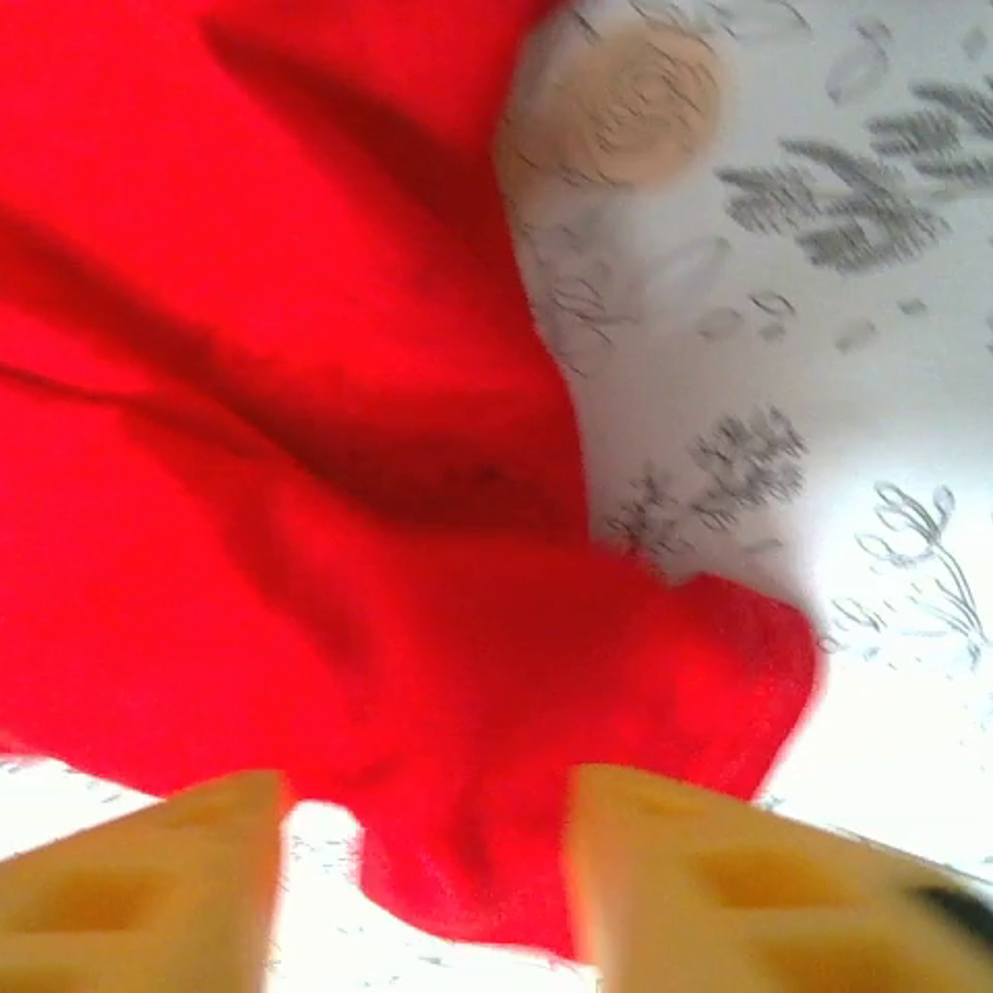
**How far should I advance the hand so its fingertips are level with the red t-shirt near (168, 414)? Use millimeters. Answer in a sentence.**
Ignoring sideways offset, the red t-shirt near (168, 414) is ahead of the fingertips along the gripper's axis by 77 mm.

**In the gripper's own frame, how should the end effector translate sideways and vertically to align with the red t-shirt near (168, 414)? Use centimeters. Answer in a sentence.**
The in-plane displacement from the gripper axis to the red t-shirt near (168, 414) amounts to 4.9 cm left and 2.0 cm up.

